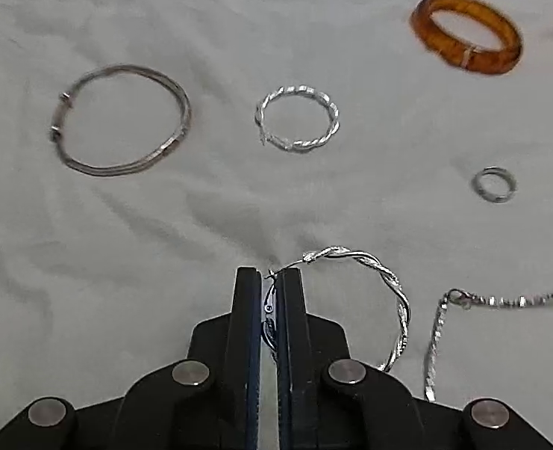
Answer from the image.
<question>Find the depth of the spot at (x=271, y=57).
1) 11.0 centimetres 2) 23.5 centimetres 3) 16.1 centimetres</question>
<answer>2) 23.5 centimetres</answer>
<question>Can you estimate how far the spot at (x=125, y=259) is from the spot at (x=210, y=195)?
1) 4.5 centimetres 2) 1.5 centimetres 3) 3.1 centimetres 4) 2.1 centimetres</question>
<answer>1) 4.5 centimetres</answer>
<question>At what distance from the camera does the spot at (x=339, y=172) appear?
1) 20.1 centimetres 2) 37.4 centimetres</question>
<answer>1) 20.1 centimetres</answer>
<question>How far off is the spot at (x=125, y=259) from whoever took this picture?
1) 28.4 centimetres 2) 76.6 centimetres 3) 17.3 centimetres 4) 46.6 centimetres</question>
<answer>3) 17.3 centimetres</answer>
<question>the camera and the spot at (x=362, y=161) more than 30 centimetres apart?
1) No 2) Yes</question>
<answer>1) No</answer>
